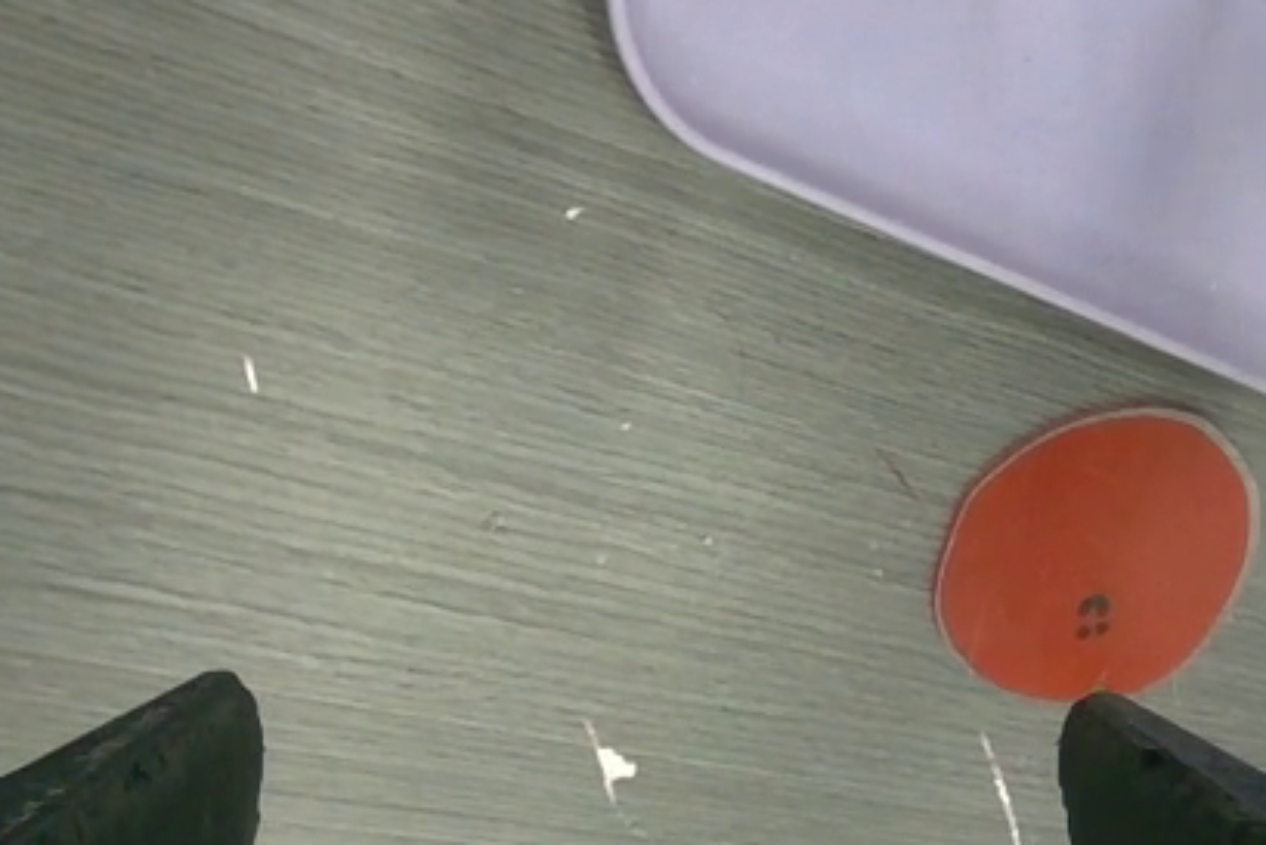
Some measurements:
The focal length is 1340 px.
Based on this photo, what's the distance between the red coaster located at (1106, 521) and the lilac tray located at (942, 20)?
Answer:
Approx. 12.6 cm.
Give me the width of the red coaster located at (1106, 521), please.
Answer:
Approx. 8.3 cm.
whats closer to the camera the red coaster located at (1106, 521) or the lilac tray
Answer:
The lilac tray.
